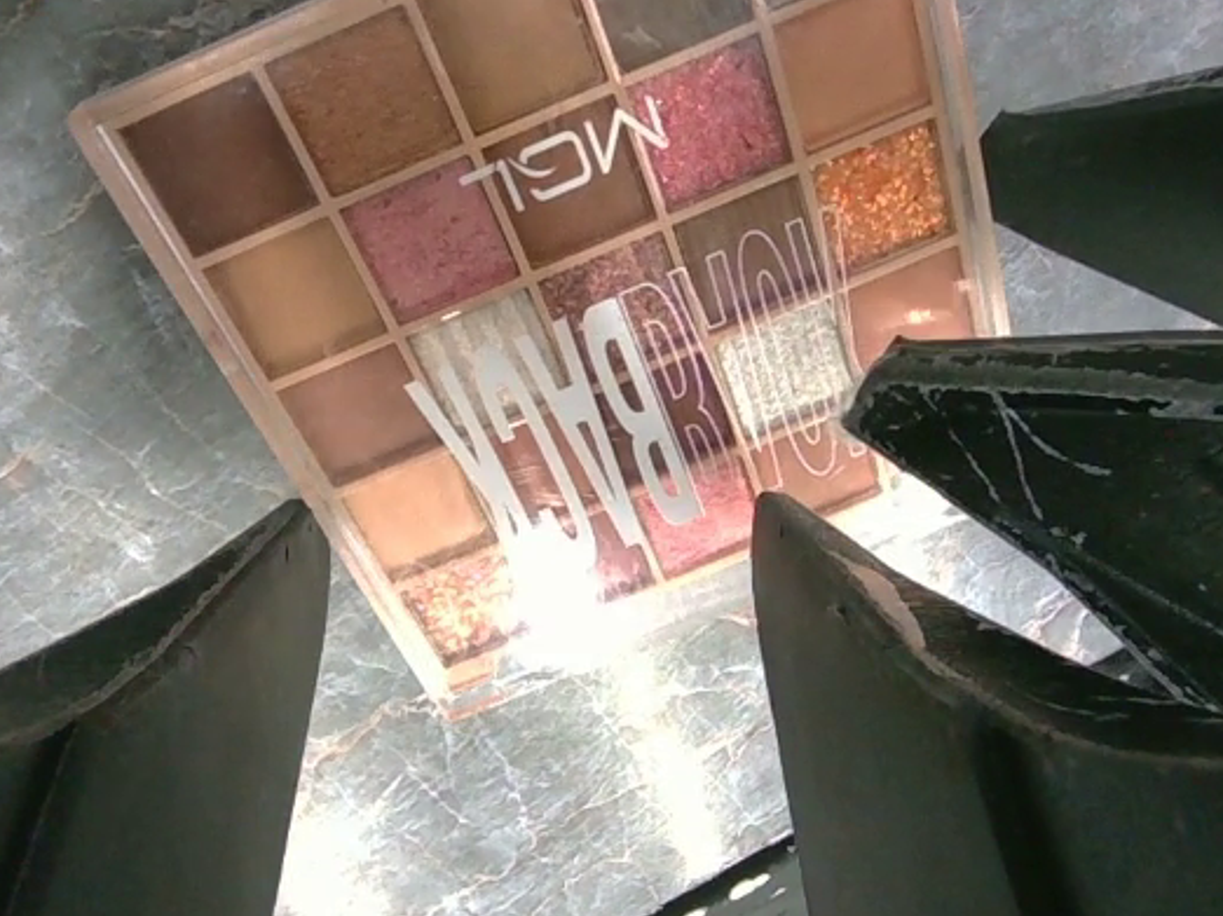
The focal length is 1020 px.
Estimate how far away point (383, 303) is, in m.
0.131
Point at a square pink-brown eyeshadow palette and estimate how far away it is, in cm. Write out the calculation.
Pixel: (554, 202)
Endpoints: (255, 414), (966, 105)
Span in pixels = √((966 - 255)² + (414 - 105)²) = 775 px
Physical span ≈ 10.2 cm
Distance = focal length · physical span / span in pixels = 1020 · 10.2 / 775 = 13.4 cm
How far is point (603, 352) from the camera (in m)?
0.137
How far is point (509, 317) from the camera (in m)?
0.134
